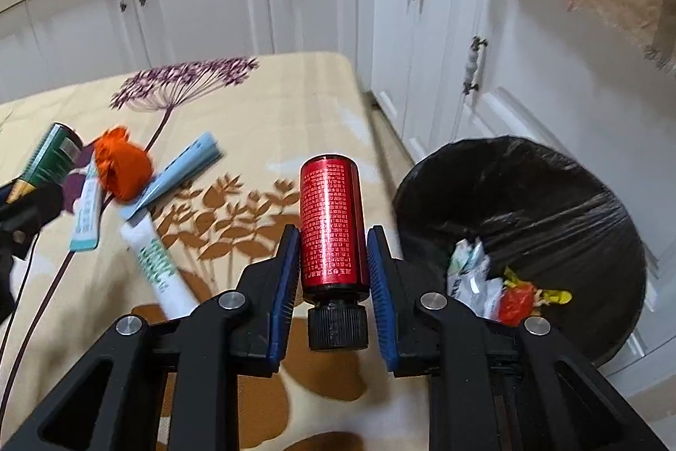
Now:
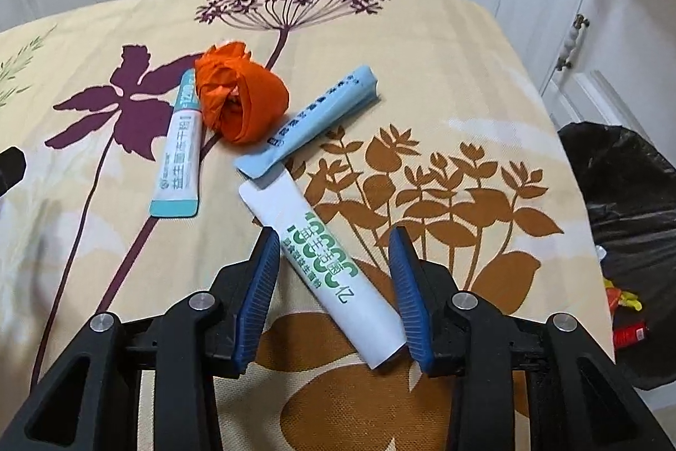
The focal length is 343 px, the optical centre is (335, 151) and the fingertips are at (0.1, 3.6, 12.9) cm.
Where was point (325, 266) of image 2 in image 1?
[155, 270]
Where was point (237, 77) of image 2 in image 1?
[110, 153]
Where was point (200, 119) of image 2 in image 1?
[100, 183]
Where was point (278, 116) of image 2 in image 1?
[146, 177]
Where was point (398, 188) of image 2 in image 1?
[217, 219]
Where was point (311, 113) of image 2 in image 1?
[165, 172]
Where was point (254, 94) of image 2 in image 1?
[122, 164]
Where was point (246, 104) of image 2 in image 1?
[119, 172]
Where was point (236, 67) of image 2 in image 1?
[110, 146]
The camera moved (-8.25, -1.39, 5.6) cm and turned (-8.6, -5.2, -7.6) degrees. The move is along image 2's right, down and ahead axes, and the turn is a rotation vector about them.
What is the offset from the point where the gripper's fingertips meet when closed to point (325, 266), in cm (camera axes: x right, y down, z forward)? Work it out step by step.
Same point in image 1: (155, 270)
Lens distortion: too large to triangulate
Estimated depth ≈ 11.6 cm
Right of the camera = (x - centre x) * depth / focal length = (325 - 335) * 11.6 / 343 = -0.3 cm
Down from the camera = (y - centre y) * depth / focal length = (266 - 151) * 11.6 / 343 = 3.9 cm
From the fingertips = (right, down, depth) - fingertips = (-0.3, 3.9, 11.6) - (0.1, 3.6, 12.9) = (-0.4, 0.3, -1.3) cm
Between the fingers? yes
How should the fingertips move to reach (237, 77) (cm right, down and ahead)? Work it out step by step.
Same point in image 1: (110, 153)
Lens distortion: too large to triangulate
Estimated depth ≈ 14.6 cm
Right of the camera ≈ -4.3 cm
Down from the camera ≈ -3.3 cm
From the fingertips = (right, down, depth) - fingertips = (-4.3, -3.3, 14.6) - (0.1, 3.6, 12.9) = (-4.4, -6.9, 1.7) cm
Between the fingers? no
